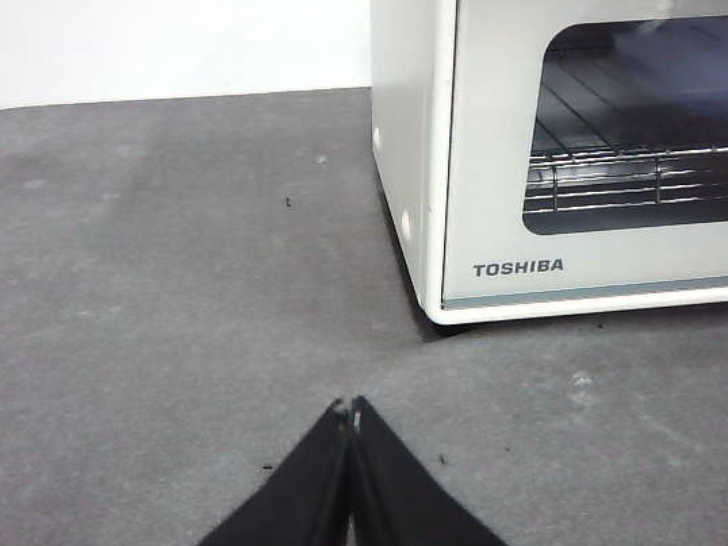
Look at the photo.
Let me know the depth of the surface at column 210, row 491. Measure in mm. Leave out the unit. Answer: 246
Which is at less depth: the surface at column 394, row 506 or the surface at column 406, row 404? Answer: surface at column 394, row 506
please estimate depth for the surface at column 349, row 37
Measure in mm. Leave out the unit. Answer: 650
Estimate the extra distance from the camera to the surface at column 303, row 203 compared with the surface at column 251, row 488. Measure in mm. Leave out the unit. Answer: 208
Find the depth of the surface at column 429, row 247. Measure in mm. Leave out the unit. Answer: 273
